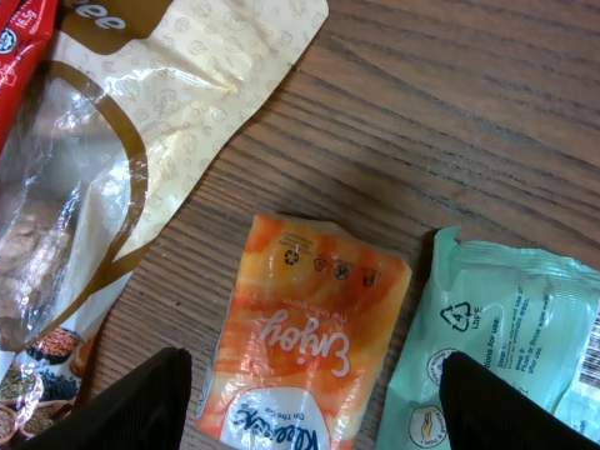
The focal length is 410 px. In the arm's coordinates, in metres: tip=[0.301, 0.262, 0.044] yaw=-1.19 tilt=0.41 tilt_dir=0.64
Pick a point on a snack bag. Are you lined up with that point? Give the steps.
Snack bag: at (319, 283)
Where the gripper would land: (327, 335)
Gap right in the picture ≈ -0.002 m
Gap up in the picture ≈ 0.016 m
Picture right, in the arm's axes = (cos(yaw), sin(yaw)) = (cos(-1.19), sin(-1.19)) = (0.372, -0.928)
Picture up, in the arm's axes = (-sin(yaw), cos(yaw)) = (0.928, 0.372)
Move = gap right · picture right + gap up · picture up = -0.002 · (0.372, -0.928) + 0.016 · (0.928, 0.372) = (0.014, 0.008) m
Target = tip + move = (0.301, 0.262) + (0.014, 0.008) = (0.315, 0.270) m
Length of the move = √(0.014² + 0.008²) = 0.016 m
Lined up (within 0.02 m)? 0.016 < 0.02, so yes
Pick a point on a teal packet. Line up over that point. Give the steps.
Teal packet: at (580, 339)
Where the gripper would land: (327, 335)
Gap right in the picture ≈ 0.074 m
Gap up in the picture ≈ 0.000 m
Picture right, in the arm's axes = (cos(yaw), sin(yaw)) = (cos(-1.19), sin(-1.19)) = (0.372, -0.928)
Picture up, in the arm's axes = (-sin(yaw), cos(yaw)) = (0.928, 0.372)
Move = gap right · picture right + gap up · picture up = 0.074 · (0.372, -0.928) + 0.000 · (0.928, 0.372) = (0.028, -0.069) m
Target = tip + move = (0.301, 0.262) + (0.028, -0.069) = (0.329, 0.193) m
Length of the move = √(0.028² + (-0.069)²) = 0.074 m
Lined up before moving (within 0.02 m)? 0.074 ≥ 0.02, so no
